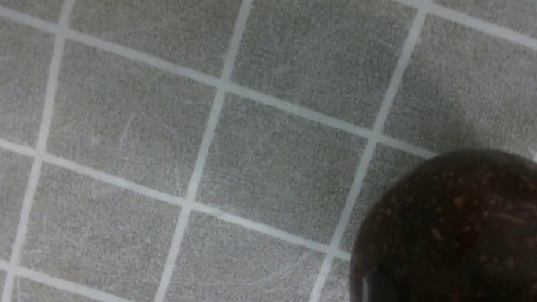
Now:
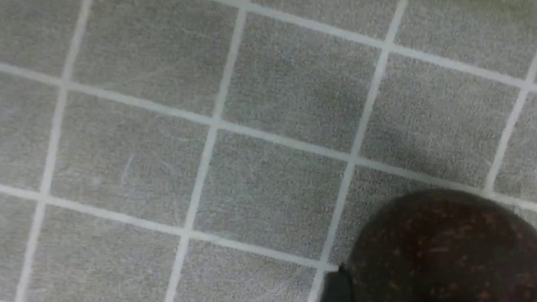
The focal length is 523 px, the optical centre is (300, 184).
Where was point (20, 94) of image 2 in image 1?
[15, 41]
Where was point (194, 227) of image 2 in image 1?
[196, 198]
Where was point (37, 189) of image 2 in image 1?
[33, 145]
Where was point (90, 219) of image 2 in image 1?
[87, 181]
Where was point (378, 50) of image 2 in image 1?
[413, 10]
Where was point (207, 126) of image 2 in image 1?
[214, 89]
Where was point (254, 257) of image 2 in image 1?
[259, 234]
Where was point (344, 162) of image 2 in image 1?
[364, 139]
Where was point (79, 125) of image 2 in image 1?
[77, 79]
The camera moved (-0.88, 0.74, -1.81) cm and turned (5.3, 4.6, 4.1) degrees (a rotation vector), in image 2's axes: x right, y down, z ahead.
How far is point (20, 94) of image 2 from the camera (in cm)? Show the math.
Match in image 1: (15, 41)
Lens distortion: small
Corrected for the turn = (15, 41) rotated by (-5.3, -4.6, -4.1) degrees = (-44, 109)
Disparity in x = -44 - 20 = -64 px
Pixels from centre = -44 - 300 = -344 px
Depth = (focal length * move right - pixels from centre * move ahead) / disparity = (523 * (-0.88) - (-344) * (-1.81)) / (-64) = (-460.24 - 622.64) / (-64) = -1082.88 / (-64) = 16.9 cm
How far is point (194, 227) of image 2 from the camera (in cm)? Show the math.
Match in image 1: (196, 198)
Lens distortion: small
Corrected for the turn = (196, 198) rotated by (-5.3, -4.6, -4.1) degrees = (154, 257)
Disparity in x = 154 - 194 = -40 px
Pixels from centre = 154 - 300 = -146 px
Depth = (focal length * move right - pixels from centre * move ahead) / disparity = (523 * (-0.88) - (-146) * (-1.81)) / (-40) = (-460.24 - 264.26) / (-40) = -724.5 / (-40) = 18.1 cm
